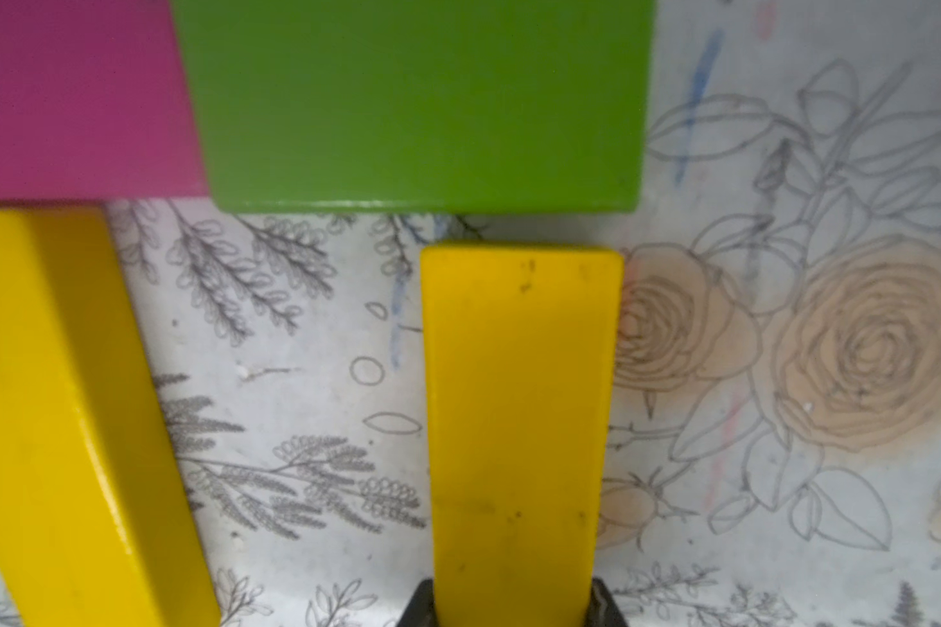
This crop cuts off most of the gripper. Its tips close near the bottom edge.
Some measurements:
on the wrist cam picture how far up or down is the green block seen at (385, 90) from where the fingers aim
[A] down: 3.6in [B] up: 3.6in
[B]
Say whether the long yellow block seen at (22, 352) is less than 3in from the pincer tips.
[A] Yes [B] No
[B]
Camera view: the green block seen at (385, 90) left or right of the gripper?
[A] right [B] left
[B]
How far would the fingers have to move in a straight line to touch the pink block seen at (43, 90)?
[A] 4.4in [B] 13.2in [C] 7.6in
[A]
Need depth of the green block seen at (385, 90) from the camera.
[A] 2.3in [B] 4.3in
[A]
